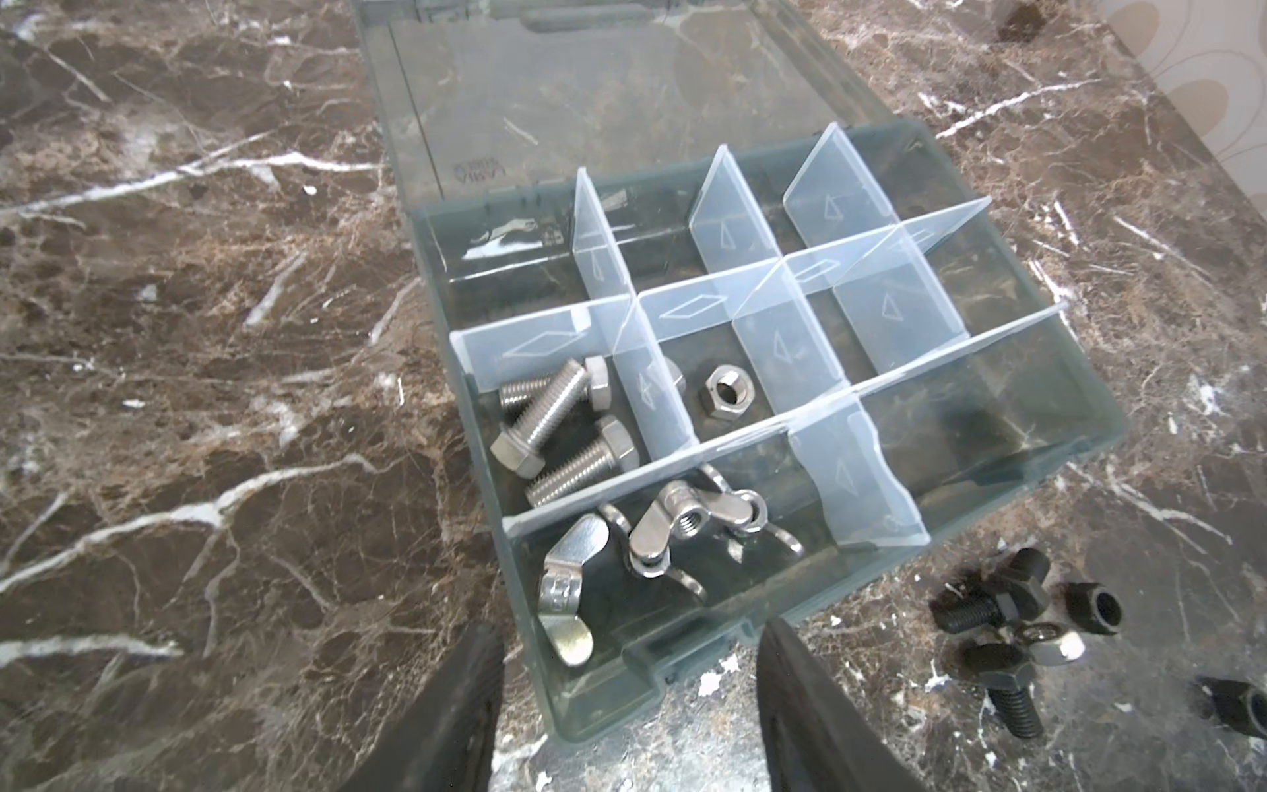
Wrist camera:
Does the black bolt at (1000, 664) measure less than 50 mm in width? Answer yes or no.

yes

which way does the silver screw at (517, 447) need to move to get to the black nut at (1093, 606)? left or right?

right

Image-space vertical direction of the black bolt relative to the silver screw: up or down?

down

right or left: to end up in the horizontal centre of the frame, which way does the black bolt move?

left

